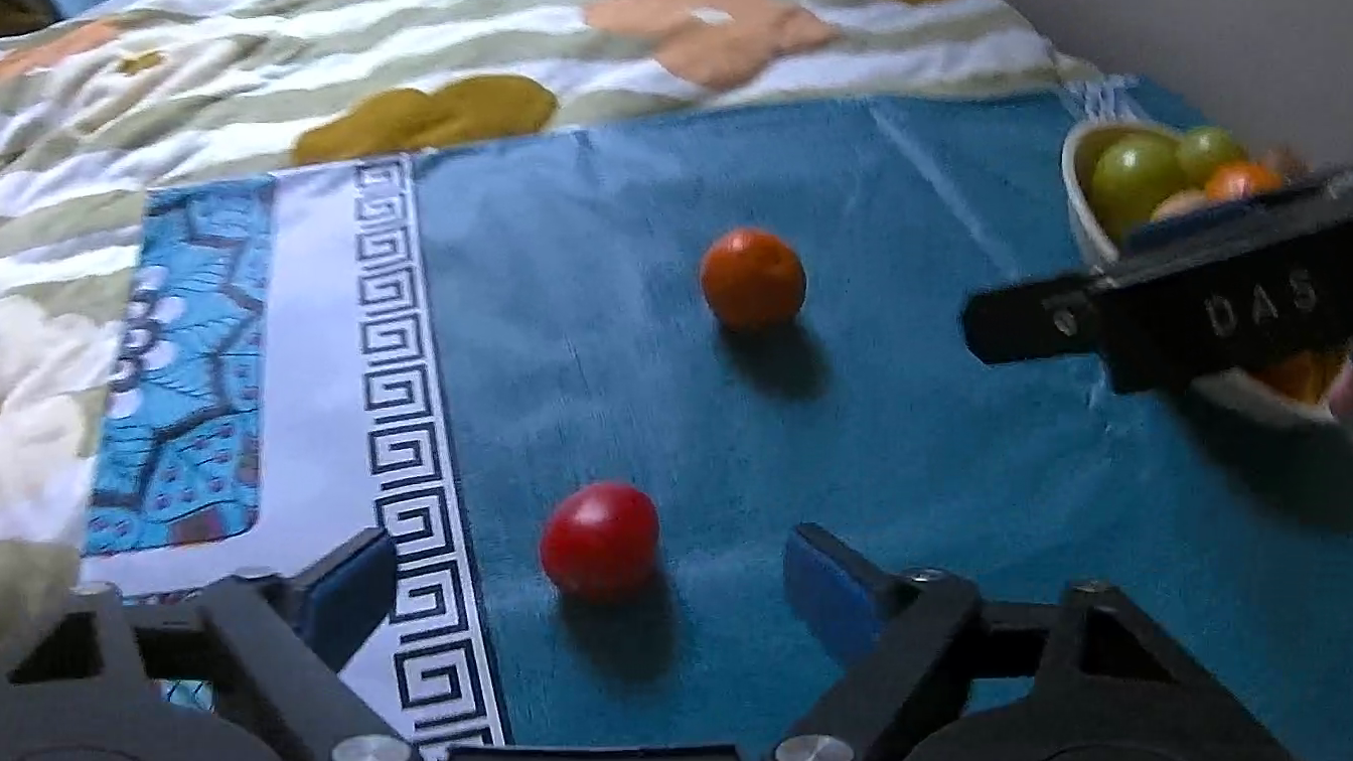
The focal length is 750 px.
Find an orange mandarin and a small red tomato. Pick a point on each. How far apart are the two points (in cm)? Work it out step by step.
Orange mandarin: pixel (753, 278), depth ≈ 24.2 cm
Small red tomato: pixel (599, 540), depth ≈ 18.8 cm
Offset across the image ≈ 8.9 cm
Depth offset = 24.2 - 18.8 = 5.4 cm
Straight-line distance = √(offset across the image² + depth offset²) = √(8.9² + 5.4²) = 10.4 cm
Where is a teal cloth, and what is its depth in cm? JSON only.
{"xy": [959, 477], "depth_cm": 22.2}
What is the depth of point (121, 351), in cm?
25.3
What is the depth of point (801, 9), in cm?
84.0
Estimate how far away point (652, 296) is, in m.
0.27
